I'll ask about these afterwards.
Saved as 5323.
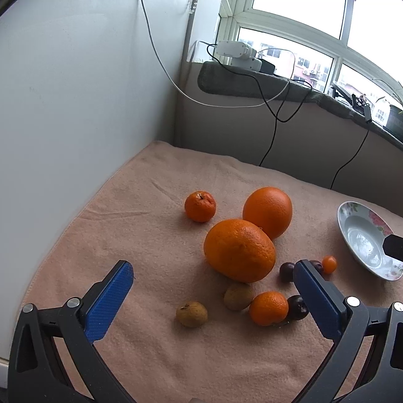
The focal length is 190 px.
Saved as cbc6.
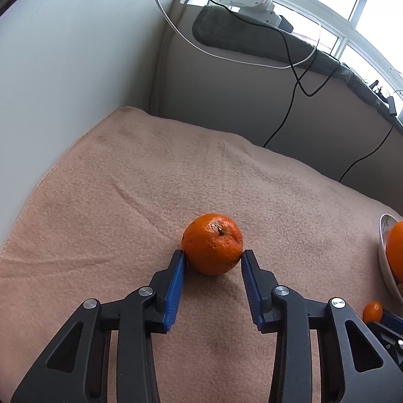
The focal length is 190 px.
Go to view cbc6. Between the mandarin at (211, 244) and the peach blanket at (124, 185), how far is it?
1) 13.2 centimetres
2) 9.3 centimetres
2) 9.3 centimetres
